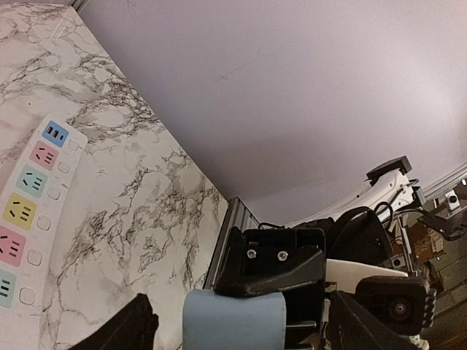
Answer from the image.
In a straight line, how far is the white power strip from the fingertips? Give it in mm.
262mm
